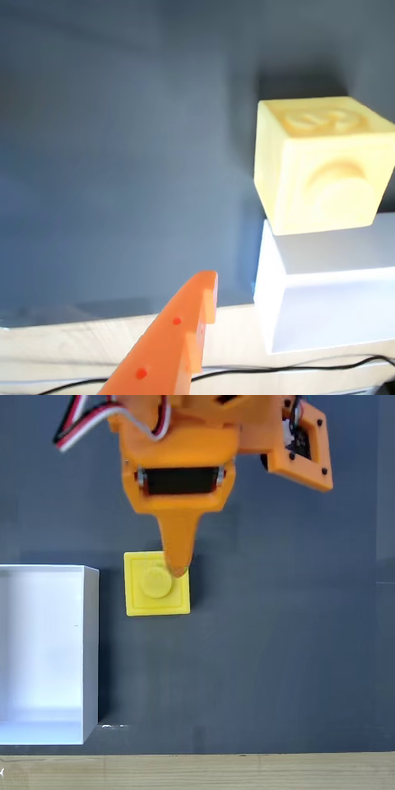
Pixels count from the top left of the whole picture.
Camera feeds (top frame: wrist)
- Taking point 262,176 as the reference, how far behind it is point 376,336 in depth? Give it in centimetres.
- roughly 6.5 cm
- What's the z-distance of point 252,184 from the camera? Give it in centimetres.
- roughly 18.7 cm
- Range to point 335,103? Give it in centimetres.
- roughly 14.8 cm
- depth of point 341,137
Give it in centimetres.
- roughly 11.9 cm
- Give the depth of point 271,127 relative to the camera. Give it in centimetres.
- roughly 13.8 cm
